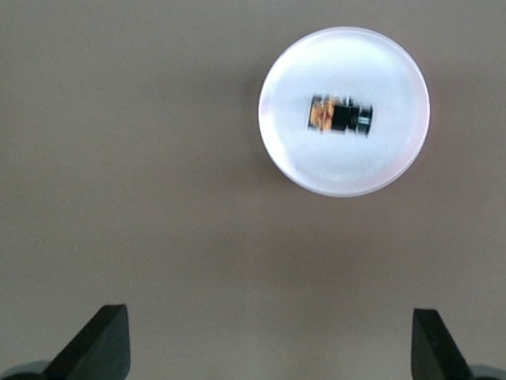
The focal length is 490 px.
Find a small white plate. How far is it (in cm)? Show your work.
Location: (357, 64)
Edge pixels: (259, 111), (429, 111)
Apparent span = 429 - 259 = 170 px
Real span: about 18.5 cm
Distance = focal length * real span / apparent span = 490 * 18.5 / 170 = 53.3 cm
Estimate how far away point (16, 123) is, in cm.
54.7
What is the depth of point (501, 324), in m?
0.617
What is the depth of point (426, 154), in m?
0.552
